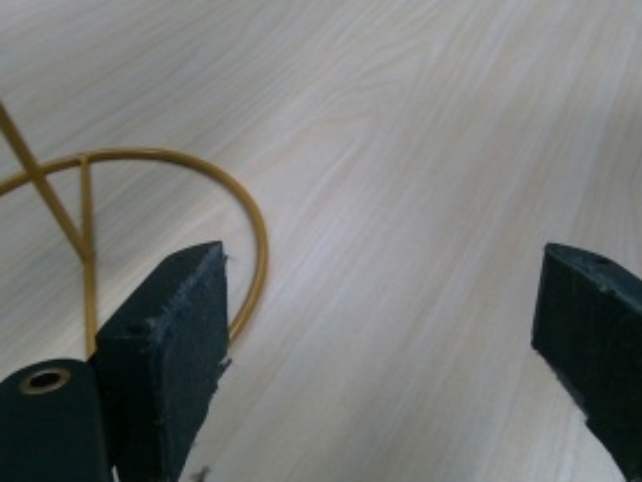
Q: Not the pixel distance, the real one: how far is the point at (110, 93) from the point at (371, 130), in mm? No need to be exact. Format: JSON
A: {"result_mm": 166}
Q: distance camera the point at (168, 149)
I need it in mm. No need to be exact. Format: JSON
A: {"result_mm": 278}
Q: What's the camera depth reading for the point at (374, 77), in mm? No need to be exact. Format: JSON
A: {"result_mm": 332}
